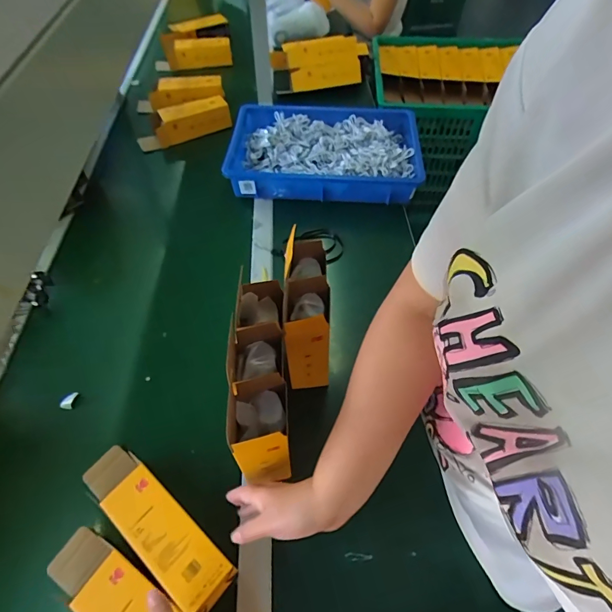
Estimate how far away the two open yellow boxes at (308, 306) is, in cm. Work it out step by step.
Edge pixels: (295, 224), (295, 389)
Physical size ≈ 24.6 cm
Size in pixels = 389 - 224 = 165 px
Focal length ≈ 390 px
Depth = focal length * physical size / size in pixels = 390 * 24.6 / 165 = 58.1 cm
